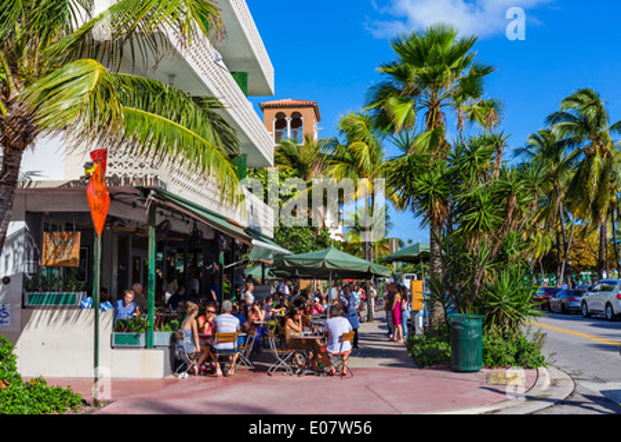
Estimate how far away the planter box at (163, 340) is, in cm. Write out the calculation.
Edge pixels: (153, 339), (171, 339)
Physical size ≈ 34.2 cm
Size in pixels = 171 - 153 = 18 px
Focal length ≈ 620 px
Distance from the camera = focal length * physical size / size in pixels = 620 * 34.2 / 18 = 1178.0 cm
